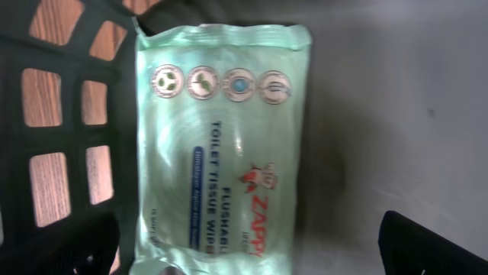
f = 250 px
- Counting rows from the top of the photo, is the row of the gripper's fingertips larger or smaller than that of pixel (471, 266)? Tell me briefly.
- The row number is smaller for the gripper's fingertips.
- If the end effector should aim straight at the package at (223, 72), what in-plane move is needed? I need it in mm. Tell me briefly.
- Just 8 mm to the left and 51 mm up.
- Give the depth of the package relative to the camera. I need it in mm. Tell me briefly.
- Approximately 106 mm.
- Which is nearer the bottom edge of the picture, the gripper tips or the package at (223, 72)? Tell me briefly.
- The gripper tips are nearer the bottom of the picture than the package at (223, 72).
